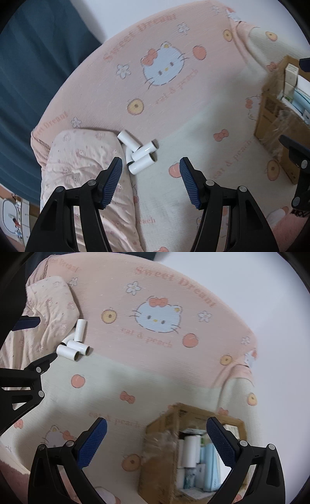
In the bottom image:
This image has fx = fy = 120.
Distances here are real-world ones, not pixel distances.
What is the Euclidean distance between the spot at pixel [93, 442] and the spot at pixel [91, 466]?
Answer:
301 mm
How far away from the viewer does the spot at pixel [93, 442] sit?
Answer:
77 mm
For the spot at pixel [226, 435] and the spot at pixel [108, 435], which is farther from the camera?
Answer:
the spot at pixel [108, 435]
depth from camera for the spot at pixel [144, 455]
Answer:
327 mm
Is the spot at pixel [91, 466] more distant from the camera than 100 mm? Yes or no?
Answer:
yes
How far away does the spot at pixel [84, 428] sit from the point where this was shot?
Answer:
307 mm
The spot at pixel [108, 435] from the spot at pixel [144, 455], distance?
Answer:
130 mm
